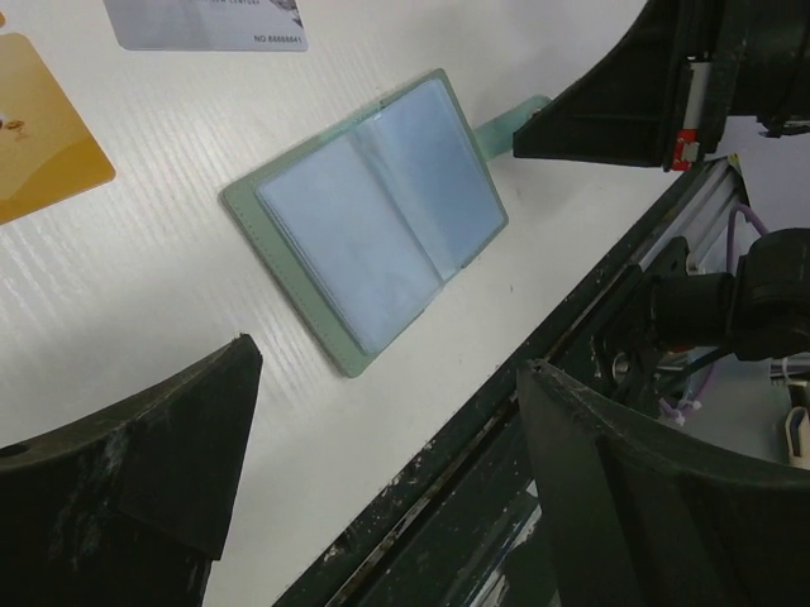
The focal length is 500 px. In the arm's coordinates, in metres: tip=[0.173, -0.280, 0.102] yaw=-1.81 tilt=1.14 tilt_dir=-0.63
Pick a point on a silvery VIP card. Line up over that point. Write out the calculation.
Silvery VIP card: at (144, 24)
Going straight down, the gripper lands at: (265, 372)
Offset right in the image: about -0.058 m
Offset up in the image: about 0.135 m
Image right, in the arm's axes = (cos(yaw), sin(yaw)) = (cos(-1.81), sin(-1.81)) = (-0.237, -0.972)
Image up, in the arm's axes = (-sin(yaw), cos(yaw)) = (0.972, -0.237)
Move = offset right * image right + offset up * image up = -0.058 * (-0.237, -0.972) + 0.135 * (0.972, -0.237) = (0.145, 0.024) m
New position = tip + move = (0.173, -0.280) + (0.145, 0.024) = (0.318, -0.256) m
Length of the move = sqrt(0.145^2 + 0.024^2) = 0.147 m
Lined up to begin with (within 0.02 m)? 0.147 >= 0.02, so no
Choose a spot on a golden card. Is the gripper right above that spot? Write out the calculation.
Golden card: at (52, 158)
Going straight down, the gripper lands at: (265, 372)
Offset right in the image: about -0.083 m
Offset up in the image: about 0.073 m
Image right, in the arm's axes = (cos(yaw), sin(yaw)) = (cos(-1.81), sin(-1.81)) = (-0.237, -0.972)
Image up, in the arm's axes = (-sin(yaw), cos(yaw)) = (0.972, -0.237)
Move = offset right * image right + offset up * image up = -0.083 * (-0.237, -0.972) + 0.073 * (0.972, -0.237) = (0.091, 0.063) m
New position = tip + move = (0.173, -0.280) + (0.091, 0.063) = (0.264, -0.217) m
Length of the move = sqrt(0.091^2 + 0.063^2) = 0.111 m
Lined up (within 0.02 m)? 0.111 >= 0.02, so no
